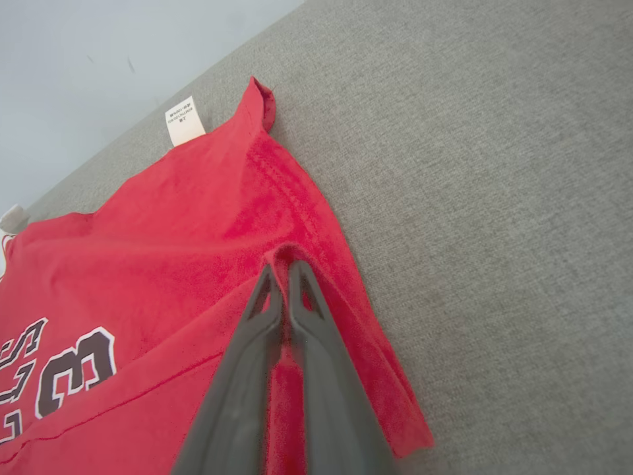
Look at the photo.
Judging by eye, the surface at (115, 92) is 18.2 inches from the camera.
The z-distance from the camera to the surface at (595, 130) is 5.6 inches.
The depth gap between the surface at (488, 396) and the farther surface at (95, 165) is 8.0 inches.
Of the surface at (386, 333) and the surface at (60, 293), the shallower in depth is the surface at (386, 333).
The distance of the surface at (595, 130) from the surface at (95, 165) is about 15.2 inches.
From where the picture was taken, the surface at (610, 304) is about 4.5 inches away.
